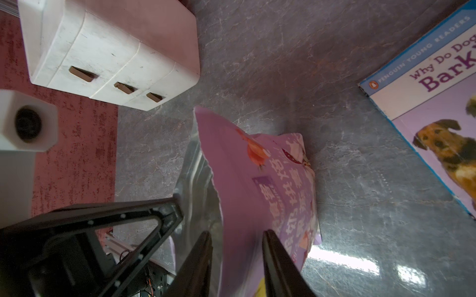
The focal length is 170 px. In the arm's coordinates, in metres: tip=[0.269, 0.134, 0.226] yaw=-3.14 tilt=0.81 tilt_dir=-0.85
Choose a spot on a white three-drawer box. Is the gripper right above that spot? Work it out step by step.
White three-drawer box: pixel (107, 51)
Going straight down, the gripper lands at: (311, 192)
Offset right in the image ~ -0.289 m
Offset up in the image ~ 0.225 m
Image right, in the arm's axes = (cos(yaw), sin(yaw)) = (cos(-3.14), sin(-3.14)) = (-1.000, -0.002)
Image up, in the arm's axes = (-sin(yaw), cos(yaw)) = (0.002, -1.000)
Move = offset right * image right + offset up * image up = -0.289 * (-1.000, -0.002) + 0.225 * (0.002, -1.000) = (0.289, -0.224) m
Goal = tip + move = (0.269, 0.134) + (0.289, -0.224) = (0.558, -0.090) m
Length of the move = sqrt(0.289**2 + (-0.224)**2) = 0.366 m
Lined up (within 0.02 m)? 0.366 >= 0.02, so no
